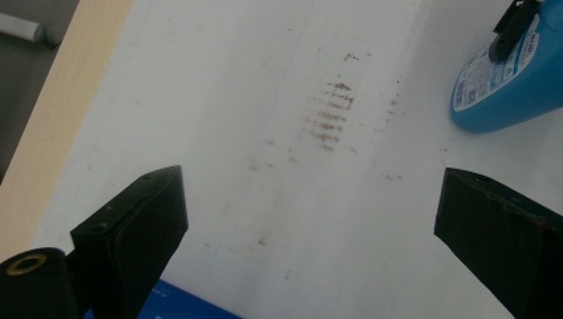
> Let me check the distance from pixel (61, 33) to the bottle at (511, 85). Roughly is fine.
Around 1412 mm.
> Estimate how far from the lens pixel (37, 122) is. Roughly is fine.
Roughly 329 mm.
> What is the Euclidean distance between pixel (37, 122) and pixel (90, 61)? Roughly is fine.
Somewhere around 94 mm.
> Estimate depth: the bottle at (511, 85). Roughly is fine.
Approximately 195 mm.
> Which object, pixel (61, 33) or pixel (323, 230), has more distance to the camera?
Pixel (61, 33) is further.
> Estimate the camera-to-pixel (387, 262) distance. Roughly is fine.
Its depth is about 275 mm.
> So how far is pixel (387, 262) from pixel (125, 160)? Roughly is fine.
That's roughly 289 mm.
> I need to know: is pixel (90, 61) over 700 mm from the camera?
No
